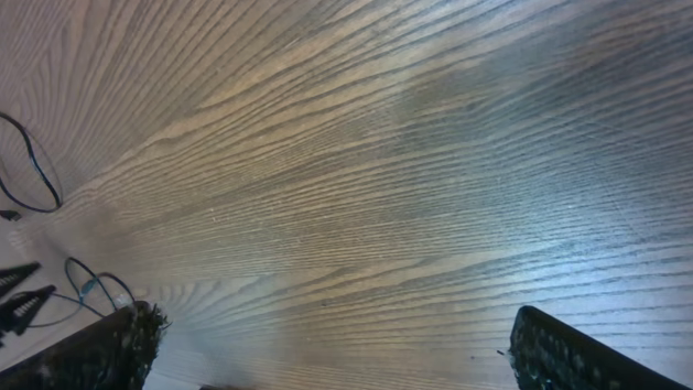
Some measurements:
Is point (493, 320) further away from the camera than point (325, 51)?
[1] No
[2] Yes
Answer: 2
Quick one: point (195, 14) nearer the lens than point (509, 139)?
[1] No
[2] Yes
Answer: 1
From where this photo was taken, how far away is point (621, 231)?
[1] 32.0 centimetres
[2] 18.2 centimetres
Answer: 2
Please report the distance between the lens and point (116, 246).
[1] 27.9 centimetres
[2] 48.0 centimetres
Answer: 2
Is point (605, 227) in excess of 10 centimetres from the lens?
[1] No
[2] Yes
Answer: 2
